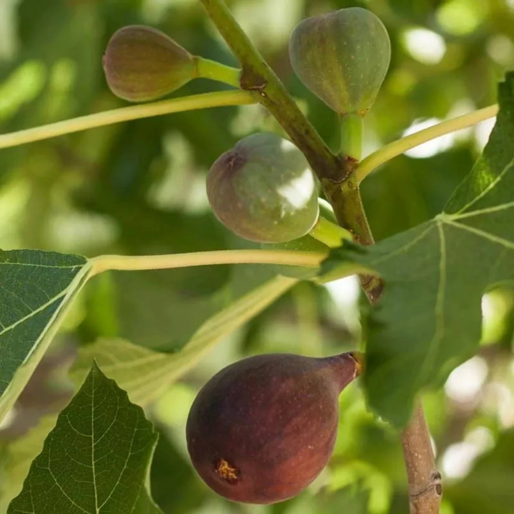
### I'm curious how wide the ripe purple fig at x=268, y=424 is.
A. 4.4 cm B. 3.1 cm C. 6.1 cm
A.

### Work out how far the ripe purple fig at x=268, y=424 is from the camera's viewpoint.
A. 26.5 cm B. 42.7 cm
B.

